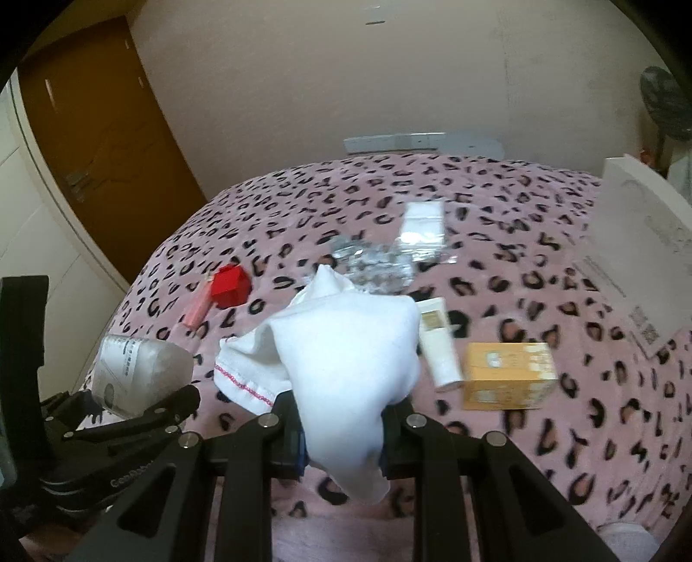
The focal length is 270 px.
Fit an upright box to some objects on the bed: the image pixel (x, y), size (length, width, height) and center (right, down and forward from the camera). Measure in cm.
- yellow box: [497, 376], [8.6, 5.1, 4.8], [14.2, 8.4, 19.5] cm

